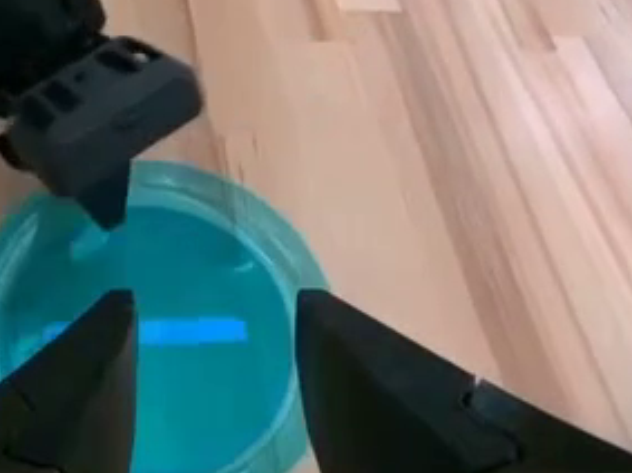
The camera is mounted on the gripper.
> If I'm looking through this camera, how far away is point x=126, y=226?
0.317 metres
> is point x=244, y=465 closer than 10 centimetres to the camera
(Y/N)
N
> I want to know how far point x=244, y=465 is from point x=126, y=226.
0.113 metres
